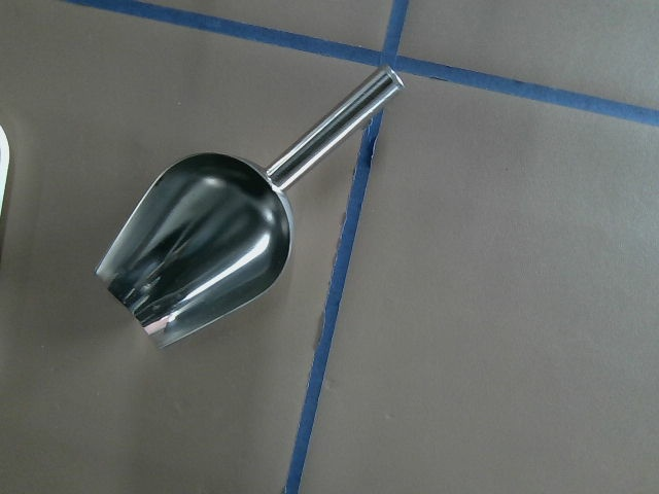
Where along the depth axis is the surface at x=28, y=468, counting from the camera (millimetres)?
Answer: 358 millimetres
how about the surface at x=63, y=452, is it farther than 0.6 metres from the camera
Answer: Nope
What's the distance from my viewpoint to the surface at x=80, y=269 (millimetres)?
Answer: 343 millimetres
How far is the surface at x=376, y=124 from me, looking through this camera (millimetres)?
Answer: 323 millimetres
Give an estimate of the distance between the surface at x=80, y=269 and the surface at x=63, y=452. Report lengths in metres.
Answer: 0.141 metres
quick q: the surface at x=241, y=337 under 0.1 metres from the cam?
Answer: Nope
